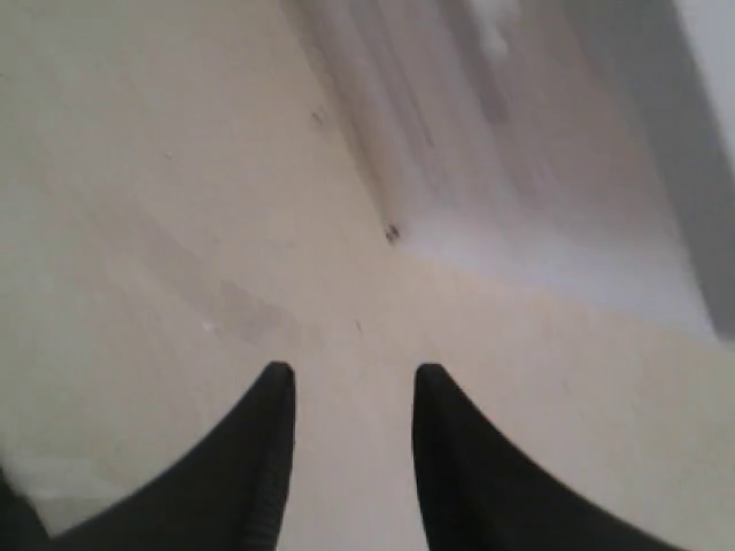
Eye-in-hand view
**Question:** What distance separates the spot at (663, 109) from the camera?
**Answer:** 12.0 cm

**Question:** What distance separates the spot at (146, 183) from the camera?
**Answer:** 29.6 cm

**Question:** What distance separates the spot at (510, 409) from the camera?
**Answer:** 36.6 cm

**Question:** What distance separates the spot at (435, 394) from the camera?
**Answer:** 10.1 cm

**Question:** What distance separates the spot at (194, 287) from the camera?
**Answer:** 30.6 cm

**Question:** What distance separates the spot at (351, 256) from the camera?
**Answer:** 32.9 cm

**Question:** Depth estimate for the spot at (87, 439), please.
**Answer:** 29.7 cm

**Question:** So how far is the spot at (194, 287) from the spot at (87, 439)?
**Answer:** 9.4 cm

